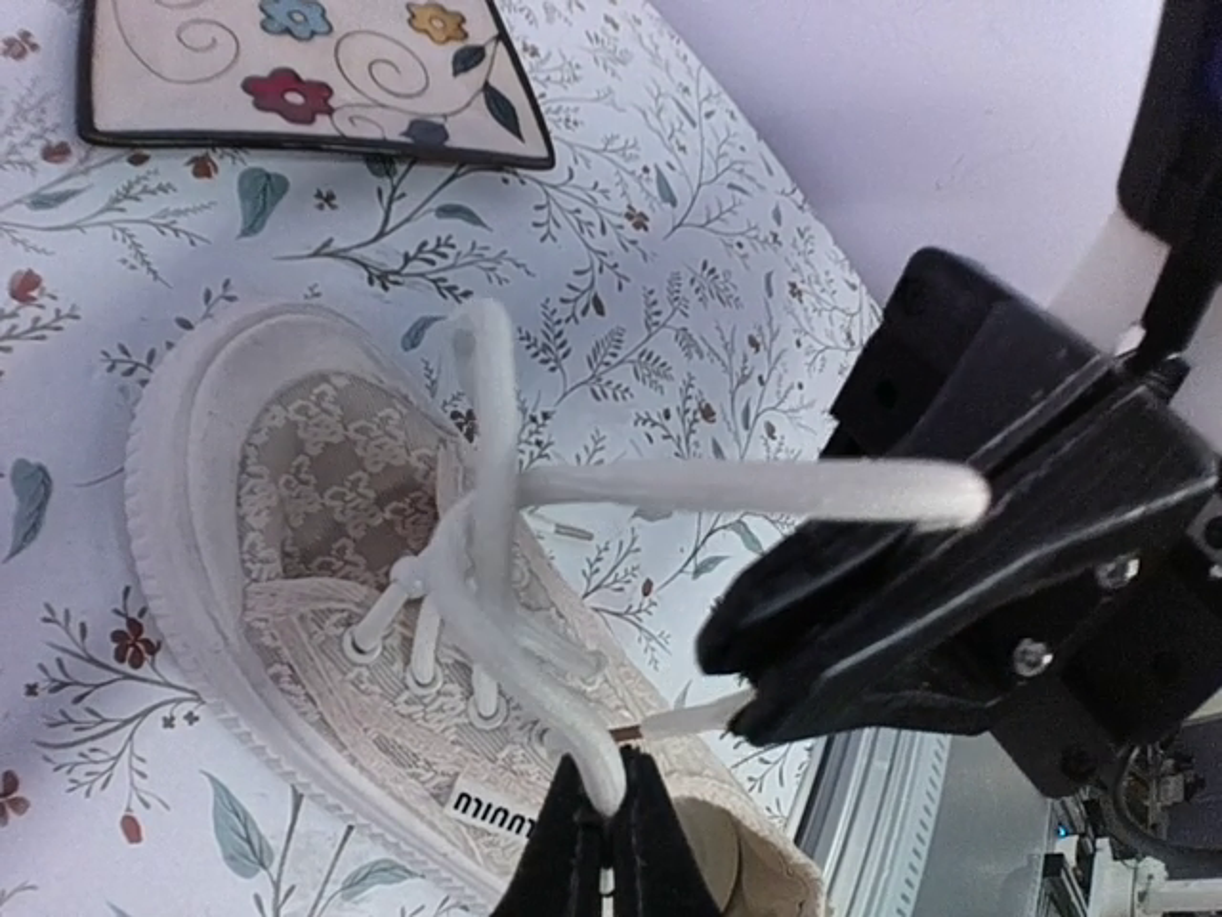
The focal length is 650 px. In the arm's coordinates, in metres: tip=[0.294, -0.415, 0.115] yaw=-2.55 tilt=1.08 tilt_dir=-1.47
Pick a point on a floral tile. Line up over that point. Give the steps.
Floral tile: pixel (422, 81)
Spot straight below the gripper: (452, 763)
Error right in the image ≈ -0.028 m
Error up in the image ≈ 0.269 m
Image right, in the arm's axes = (cos(yaw), sin(yaw)) = (cos(-2.55), sin(-2.55)) = (-0.830, -0.558)
Image up, in the arm's axes = (-sin(yaw), cos(yaw)) = (0.558, -0.830)
Move = error right × image right + error up × image up = -0.028 × (-0.830, -0.558) + 0.269 × (0.558, -0.830) = (0.173, -0.208) m
Target = tip + move = (0.294, -0.415) + (0.173, -0.208) = (0.467, -0.623) m
Length of the move = √(0.173² + (-0.208)²) = 0.271 m
Lined up before the move (within 0.02 m)? 0.271 ≥ 0.02, so no
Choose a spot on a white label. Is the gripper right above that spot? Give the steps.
White label: pixel (478, 803)
Spot straight below the gripper: (452, 763)
Error right in the image ≈ 0.006 m
Error up in the image ≈ -0.009 m
Image right, in the arm's axes = (cos(yaw), sin(yaw)) = (cos(-2.55), sin(-2.55)) = (-0.830, -0.558)
Image up, in the arm's axes = (-sin(yaw), cos(yaw)) = (0.558, -0.830)
Move = error right × image right + error up × image up = 0.006 × (-0.830, -0.558) + (-0.009) × (0.558, -0.830) = (-0.010, 0.004) m
Target = tip + move = (0.294, -0.415) + (-0.010, 0.004) = (0.284, -0.411) m
Length of the move = √((-0.010)² + 0.004²) = 0.011 m
Lined up (within 0.02 m)? 0.011 < 0.02, so yes
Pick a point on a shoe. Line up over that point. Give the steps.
Shoe: pixel (294, 467)
Spot straight below the gripper: (452, 763)
Error right in the image ≈ -0.041 m
Error up in the image ≈ 0.063 m
Image right, in the arm's axes = (cos(yaw), sin(yaw)) = (cos(-2.55), sin(-2.55)) = (-0.830, -0.558)
Image up, in the arm's axes = (-sin(yaw), cos(yaw)) = (0.558, -0.830)
Move = error right × image right + error up × image up = -0.041 × (-0.830, -0.558) + 0.063 × (0.558, -0.830) = (0.069, -0.029) m
Target = tip + move = (0.294, -0.415) + (0.069, -0.029) = (0.363, -0.444) m
Length of the move = √(0.069² + (-0.029)²) = 0.075 m
Lined up before the move (within 0.02 m)? 0.075 ≥ 0.02, so no
